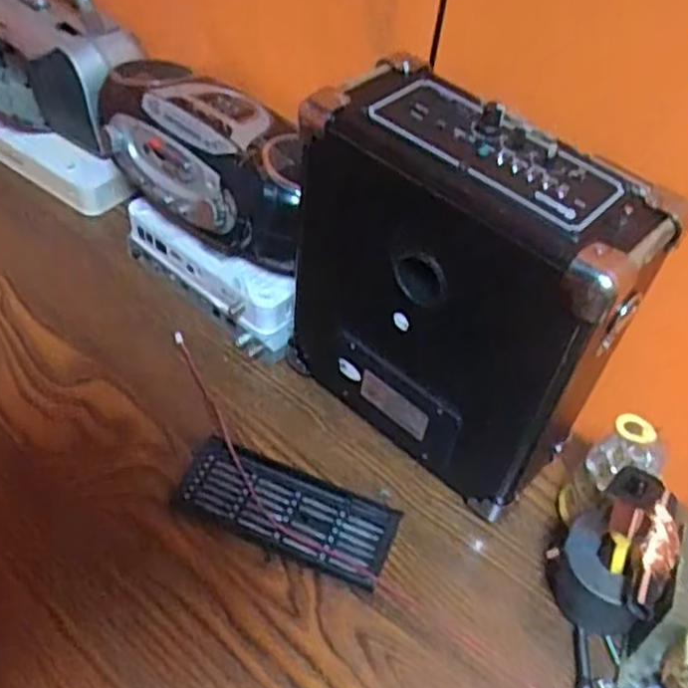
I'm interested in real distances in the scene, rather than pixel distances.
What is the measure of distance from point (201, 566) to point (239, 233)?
244 millimetres

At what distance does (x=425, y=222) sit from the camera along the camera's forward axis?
416 mm

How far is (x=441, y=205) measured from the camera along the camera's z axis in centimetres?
40.0

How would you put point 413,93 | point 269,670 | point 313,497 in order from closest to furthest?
1. point 413,93
2. point 269,670
3. point 313,497

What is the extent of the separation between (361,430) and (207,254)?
0.192 metres

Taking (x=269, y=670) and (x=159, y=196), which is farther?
(x=159, y=196)

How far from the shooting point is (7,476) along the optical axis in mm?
555

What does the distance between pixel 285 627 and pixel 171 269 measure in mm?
318

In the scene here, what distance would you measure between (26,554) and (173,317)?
8.70 inches

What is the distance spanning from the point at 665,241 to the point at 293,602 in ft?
1.044

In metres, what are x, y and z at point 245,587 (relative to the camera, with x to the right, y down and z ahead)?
(-0.066, 0.162, 0.499)

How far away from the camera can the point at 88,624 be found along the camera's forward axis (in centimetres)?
48.1

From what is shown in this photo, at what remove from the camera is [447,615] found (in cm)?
49.6

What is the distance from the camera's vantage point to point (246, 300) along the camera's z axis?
598mm

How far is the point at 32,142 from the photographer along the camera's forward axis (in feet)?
2.530

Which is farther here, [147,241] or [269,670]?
[147,241]

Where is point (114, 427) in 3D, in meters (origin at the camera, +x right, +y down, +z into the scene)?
(-0.179, 0.065, 0.585)

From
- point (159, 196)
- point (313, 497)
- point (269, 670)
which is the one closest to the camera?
point (269, 670)

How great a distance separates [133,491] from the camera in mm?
535

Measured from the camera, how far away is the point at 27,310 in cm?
67.9

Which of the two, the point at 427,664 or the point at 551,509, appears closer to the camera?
the point at 427,664

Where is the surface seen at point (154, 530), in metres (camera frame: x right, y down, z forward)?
(-0.130, 0.128, 0.515)

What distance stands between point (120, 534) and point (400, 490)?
0.654 feet
